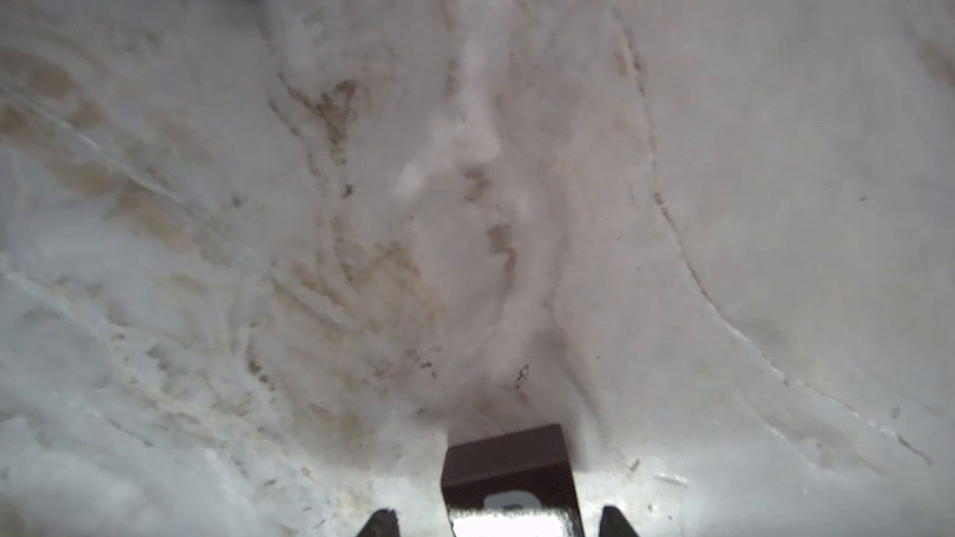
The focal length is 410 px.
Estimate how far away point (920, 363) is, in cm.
9.8
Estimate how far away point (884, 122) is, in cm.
8.7
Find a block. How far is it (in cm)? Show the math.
Position in the image: (505, 482)
Edge pixels: (450, 520), (575, 494)
Span in pixels = sqrt((575 - 450)^2 + (520 - 494)^2) = 128 px
Physical span ≈ 2.8 cm
Depth = focal length * physical span / span in pixels = 410 * 2.8 / 128 = 9.0 cm
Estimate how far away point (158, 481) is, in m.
0.106
